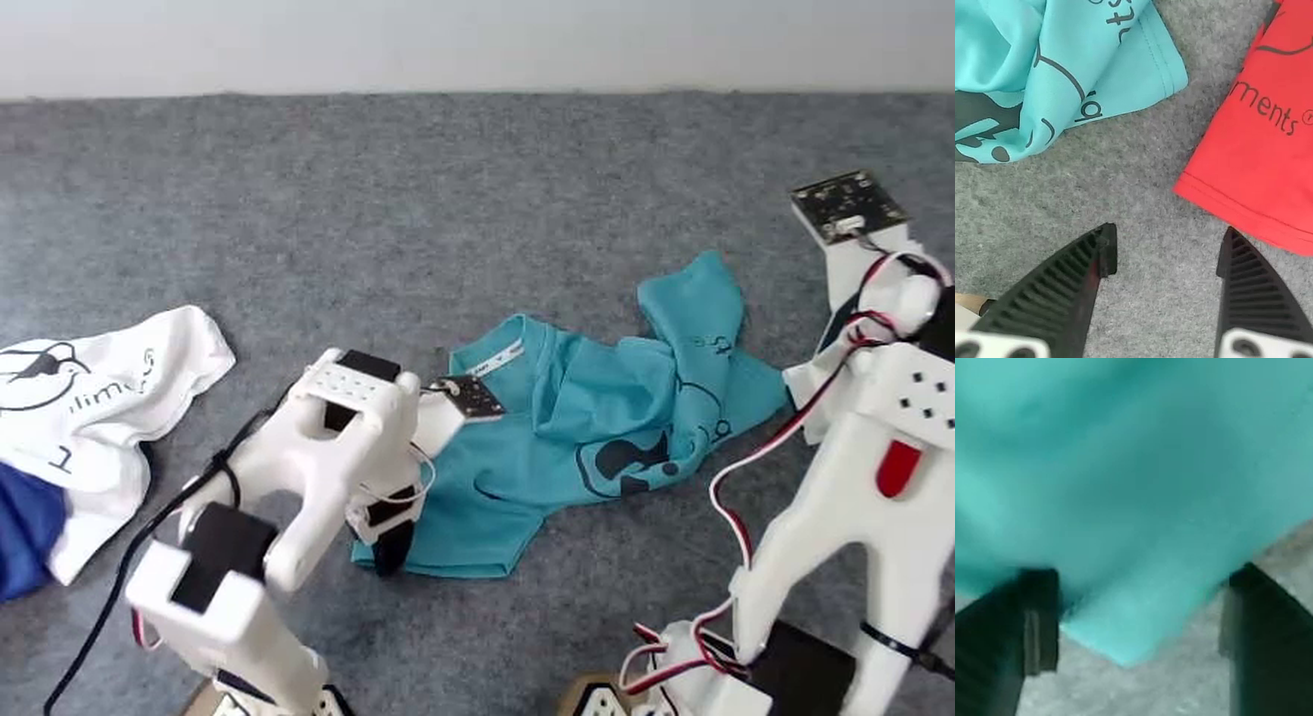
sensor-to-spot at pixel (1150, 495) distance: 10.8 cm
distance from camera to the spot at pixel (1042, 468): 9.7 cm
real distance the spot at pixel (1150, 495) to the spot at pixel (1042, 468): 2.0 cm
depth reading for the spot at pixel (979, 603): 11.1 cm
estimated 3D distance, the spot at pixel (979, 603) to the spot at pixel (993, 502): 2.1 cm
